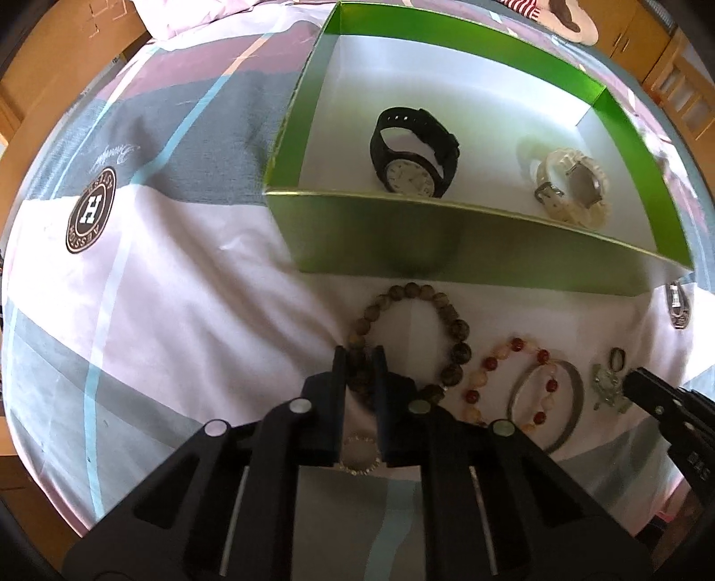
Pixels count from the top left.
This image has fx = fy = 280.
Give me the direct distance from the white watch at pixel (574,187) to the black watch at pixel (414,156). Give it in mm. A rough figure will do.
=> 146 mm
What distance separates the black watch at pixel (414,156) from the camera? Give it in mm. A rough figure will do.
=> About 125 mm.
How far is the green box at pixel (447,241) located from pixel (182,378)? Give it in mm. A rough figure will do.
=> approx 144 mm
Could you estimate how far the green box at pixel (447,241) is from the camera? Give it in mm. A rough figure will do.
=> That's 95 mm.
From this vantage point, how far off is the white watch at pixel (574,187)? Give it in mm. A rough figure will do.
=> I'd estimate 156 mm.
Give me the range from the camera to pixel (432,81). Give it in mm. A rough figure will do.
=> The camera is 194 mm from pixel (432,81).
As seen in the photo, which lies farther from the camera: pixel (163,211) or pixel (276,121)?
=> Pixel (276,121) lies farther out.
